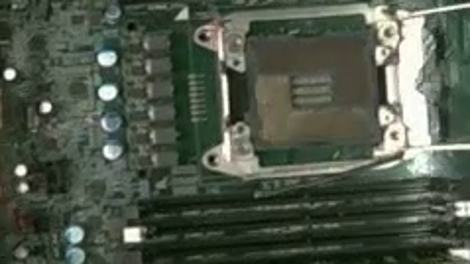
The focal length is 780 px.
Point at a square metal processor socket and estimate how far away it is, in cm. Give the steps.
Position in the image: (313, 85)
Edge pixels: (251, 92), (378, 89)
Apparent span = sqrt((378 - 251)^2 + (92 - 89)^2) = 127 px
True span ≈ 5.8 cm
Distance = focal length * true span / apparent span = 780 * 5.8 / 127 = 35.6 cm
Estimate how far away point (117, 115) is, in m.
0.346
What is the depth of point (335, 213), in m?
0.352
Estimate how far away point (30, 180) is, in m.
0.347
